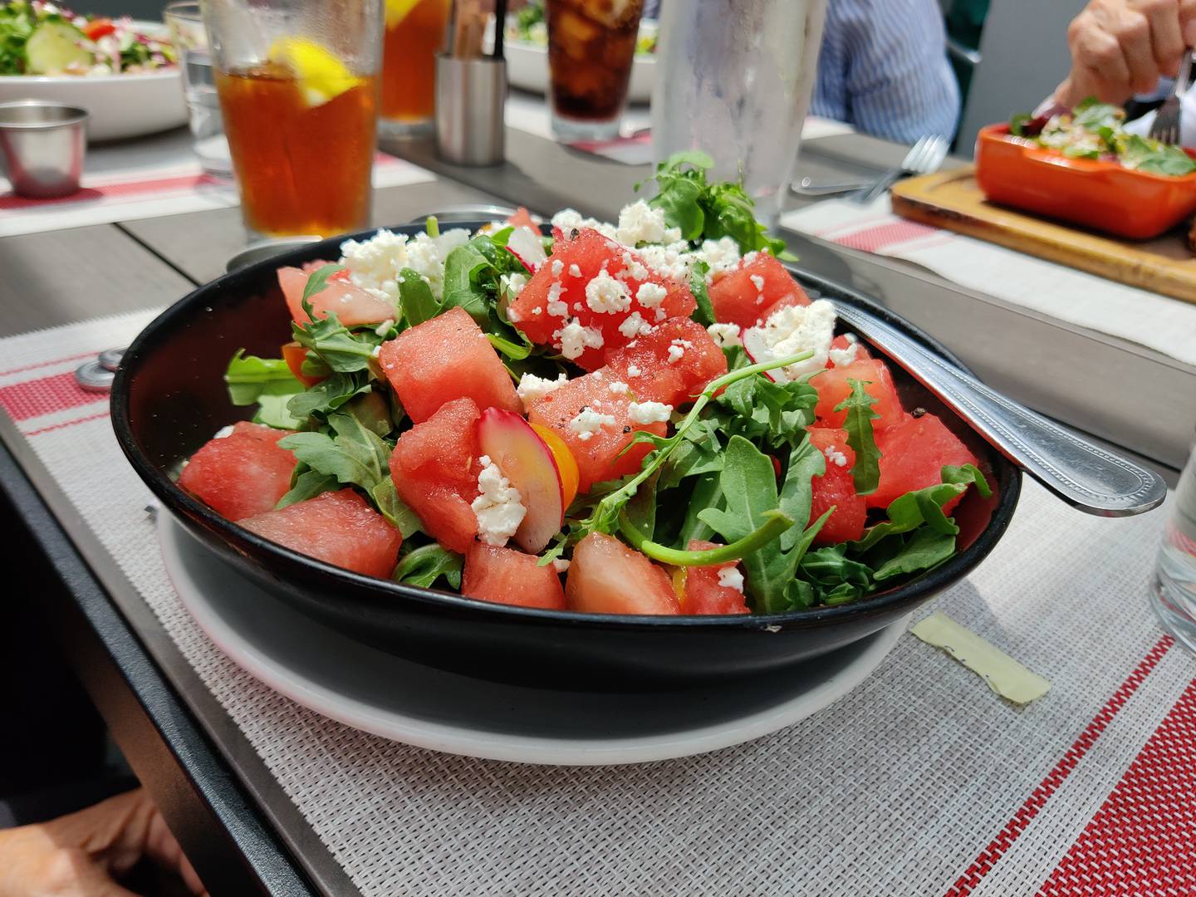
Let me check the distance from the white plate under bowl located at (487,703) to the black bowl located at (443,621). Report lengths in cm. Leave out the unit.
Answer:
4.1
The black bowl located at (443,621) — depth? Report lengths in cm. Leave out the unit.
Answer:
30.6
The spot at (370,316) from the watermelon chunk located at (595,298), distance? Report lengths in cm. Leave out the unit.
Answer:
8.1
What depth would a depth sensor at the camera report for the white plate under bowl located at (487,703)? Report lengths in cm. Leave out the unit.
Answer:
33.7
